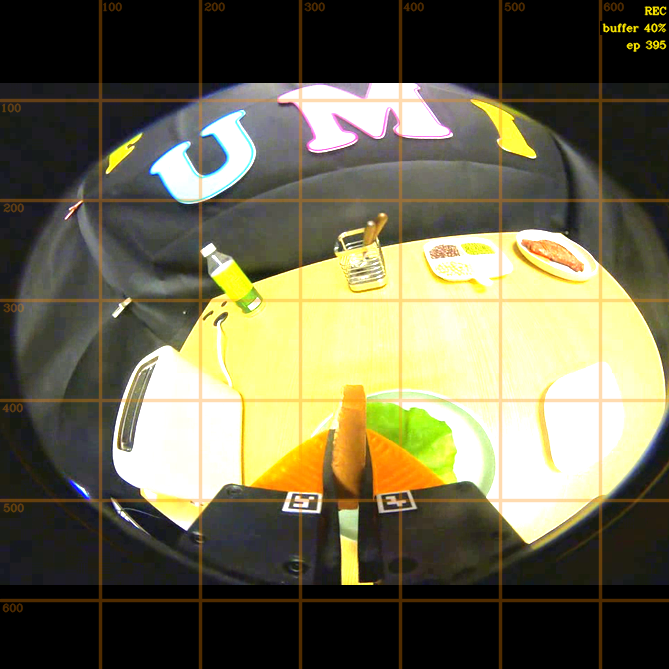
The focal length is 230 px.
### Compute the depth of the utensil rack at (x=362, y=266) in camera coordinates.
15.8 inches

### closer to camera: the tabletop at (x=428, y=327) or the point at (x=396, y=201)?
the tabletop at (x=428, y=327)

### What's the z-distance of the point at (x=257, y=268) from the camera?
26.7 inches

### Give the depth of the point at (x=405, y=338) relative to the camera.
12.7 inches

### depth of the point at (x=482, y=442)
6.7 inches

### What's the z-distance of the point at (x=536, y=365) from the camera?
8.1 inches

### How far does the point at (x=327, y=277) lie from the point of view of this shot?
21.4 inches

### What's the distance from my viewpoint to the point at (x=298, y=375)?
13.8 inches

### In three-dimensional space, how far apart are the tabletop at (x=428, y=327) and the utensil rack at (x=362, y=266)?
7.0 inches

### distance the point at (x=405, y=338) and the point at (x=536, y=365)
7.7 inches

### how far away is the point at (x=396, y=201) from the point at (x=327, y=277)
11.5 inches

